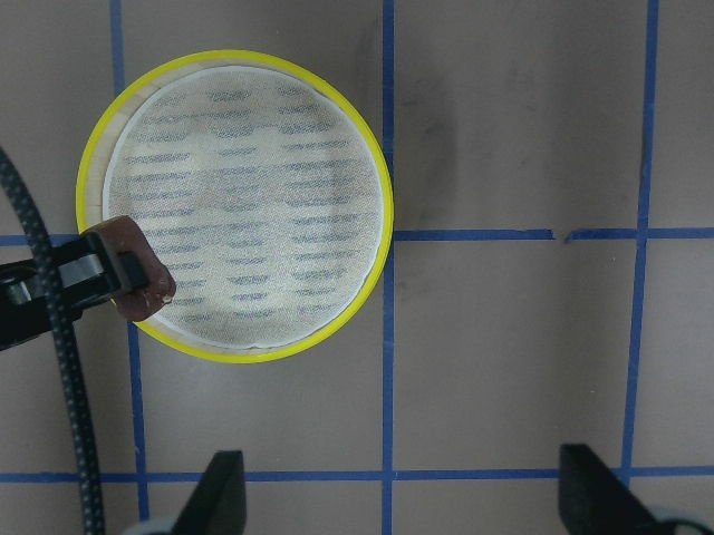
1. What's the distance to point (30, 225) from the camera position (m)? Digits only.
0.22
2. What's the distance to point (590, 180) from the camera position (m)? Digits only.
0.47
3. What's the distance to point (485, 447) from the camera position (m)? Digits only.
0.51
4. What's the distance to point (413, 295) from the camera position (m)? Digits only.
0.49
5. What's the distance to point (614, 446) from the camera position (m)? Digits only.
0.51
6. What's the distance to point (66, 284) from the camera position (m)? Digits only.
0.24
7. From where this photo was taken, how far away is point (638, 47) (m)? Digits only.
0.46
